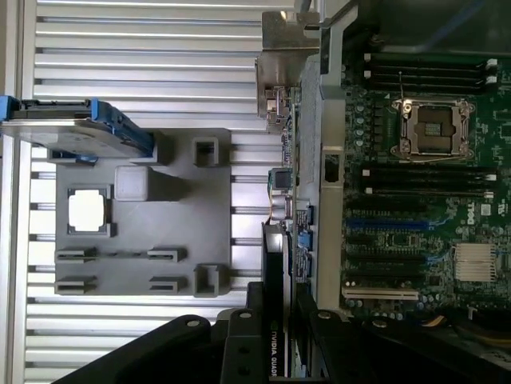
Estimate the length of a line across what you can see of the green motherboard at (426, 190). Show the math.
Actual size ≈ 30.8 cm
Edge pixels: (425, 316), (429, 56)
Size in pixels = √((429 − 425)² + (316 − 56)²) = 260 px
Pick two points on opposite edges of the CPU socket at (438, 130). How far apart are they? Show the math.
Actual size ≈ 8.2 cm
Edge pixels: (400, 130), (468, 130)
Size in pixels = 468 − 400 = 68 px
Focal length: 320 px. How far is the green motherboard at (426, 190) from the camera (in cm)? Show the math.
Distance = focal length × actual size / size in pixels = 320 × 30.8 / 260 = 37.9 cm
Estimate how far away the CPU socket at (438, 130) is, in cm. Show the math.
Distance = focal length × actual size / size in pixels = 320 × 8.2 / 68 = 38.6 cm
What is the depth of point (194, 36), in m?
0.39
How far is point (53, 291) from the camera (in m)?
0.39
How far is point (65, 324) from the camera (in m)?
0.39
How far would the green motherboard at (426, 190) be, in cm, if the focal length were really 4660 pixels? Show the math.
Distance = focal length × actual size / size in pixels = 4660 × 30.8 / 260 = 552.0 cm
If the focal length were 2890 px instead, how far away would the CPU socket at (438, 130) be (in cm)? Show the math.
Distance = focal length × actual size / size in pixels = 2890 × 8.2 / 68 = 348.5 cm
